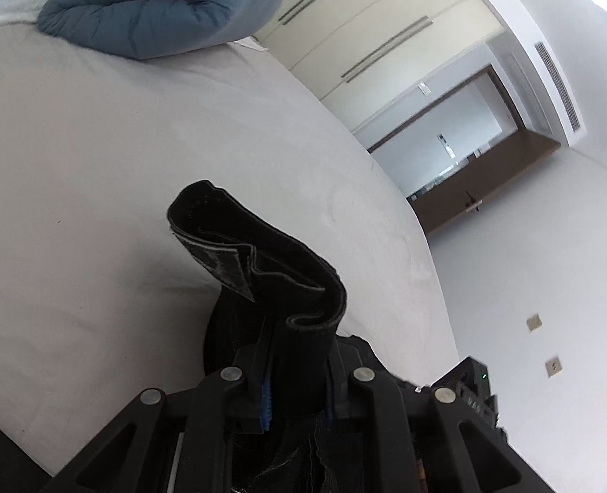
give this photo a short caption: gripper holding dark fabric over a bed
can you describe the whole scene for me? it's a tilted view of a bedroom, with a black gripper pinching some dark fabric over a pale bed. a bluish-grey bundle of bedding sits at the top left, and pale cabinets run along the far side. on the right there's a white wall with a couple of small square plates and an open doorway with a brown frame.
Which has the lower depth value, the white bed at 76,159 or point 146,400? point 146,400
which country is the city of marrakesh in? morocco
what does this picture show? a black gripper is holding up a folded piece of dark cloth above a bed with a pale sheet.
Need the closer of point 463,118 and point 125,66 to the camera. point 125,66
